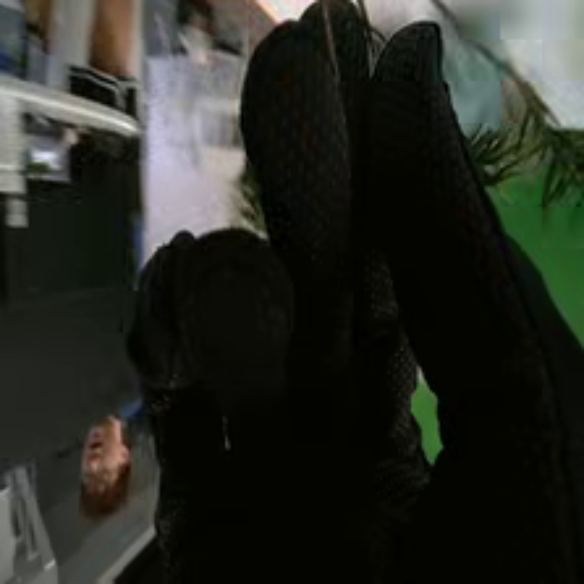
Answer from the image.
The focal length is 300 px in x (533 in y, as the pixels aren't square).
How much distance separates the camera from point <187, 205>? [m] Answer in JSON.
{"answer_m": 3.09}
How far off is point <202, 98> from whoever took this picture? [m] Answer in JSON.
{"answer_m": 2.86}
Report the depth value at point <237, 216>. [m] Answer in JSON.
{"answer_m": 2.97}
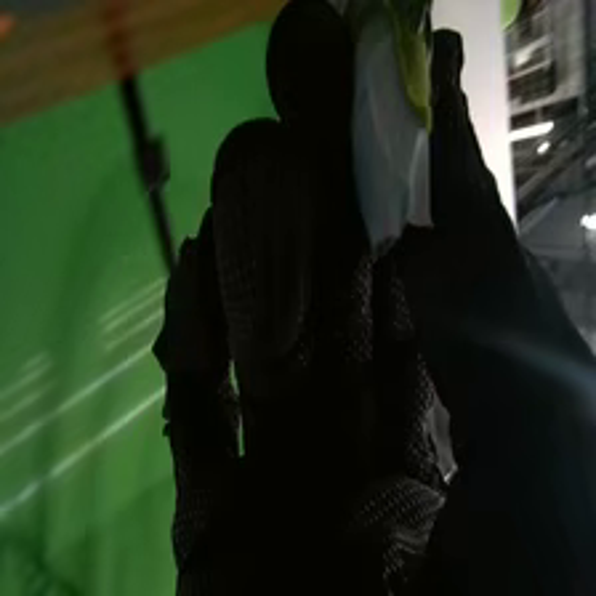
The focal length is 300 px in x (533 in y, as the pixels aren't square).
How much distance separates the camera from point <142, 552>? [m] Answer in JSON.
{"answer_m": 1.21}
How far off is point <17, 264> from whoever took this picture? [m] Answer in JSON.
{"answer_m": 1.01}
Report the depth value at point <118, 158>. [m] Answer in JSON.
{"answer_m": 1.10}
